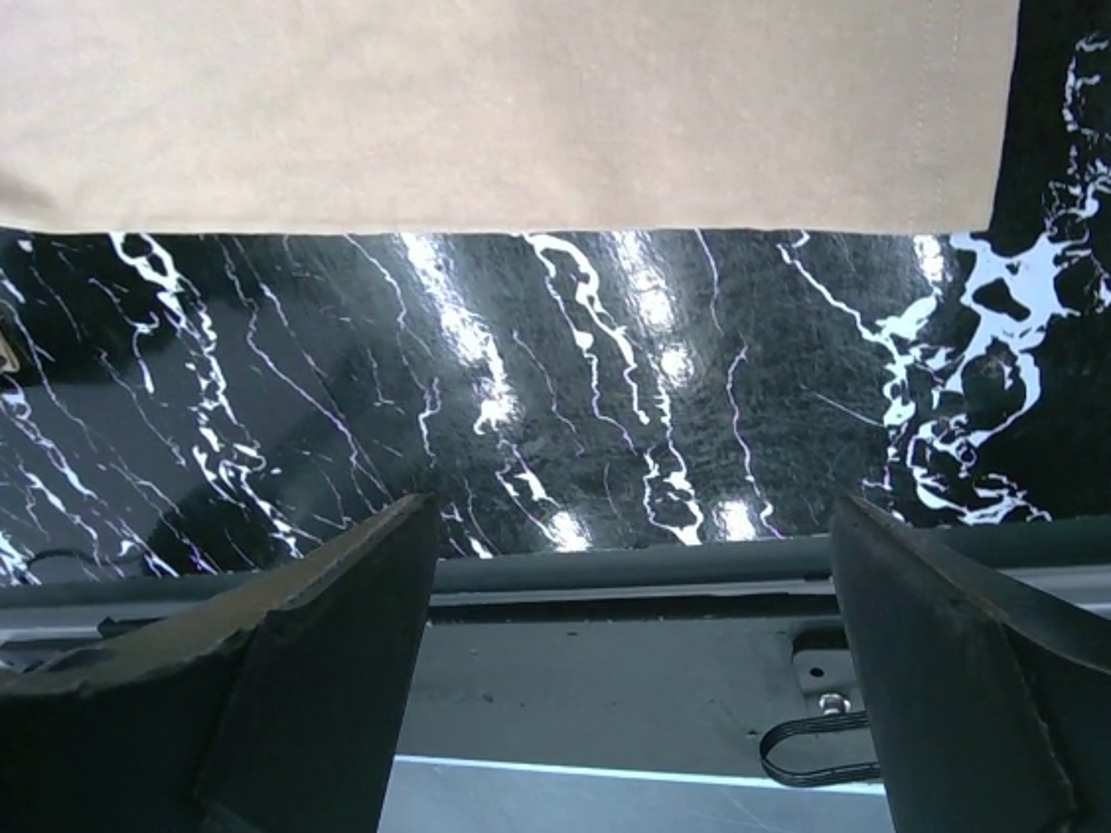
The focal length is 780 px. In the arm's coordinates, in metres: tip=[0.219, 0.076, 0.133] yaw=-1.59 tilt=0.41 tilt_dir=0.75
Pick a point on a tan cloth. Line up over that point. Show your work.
Tan cloth: pixel (204, 77)
Where the gripper would land: (746, 268)
Gap right in the image: about -0.189 m
Gap up in the image: about 0.051 m
Image right, in the arm's axes = (cos(yaw), sin(yaw)) = (cos(-1.59), sin(-1.59)) = (-0.019, -1.000)
Image up, in the arm's axes = (-sin(yaw), cos(yaw)) = (1.000, -0.019)
Move = gap right * image right + gap up * image up = -0.189 * (-0.019, -1.000) + 0.051 * (1.000, -0.019) = (0.055, 0.188) m
Target = tip + move = (0.219, 0.076) + (0.055, 0.188) = (0.274, 0.264) m
Length of the move = sqrt(0.055^2 + 0.188^2) = 0.196 m
Lined up before the move (within 0.02 m)? 0.196 >= 0.02, so no
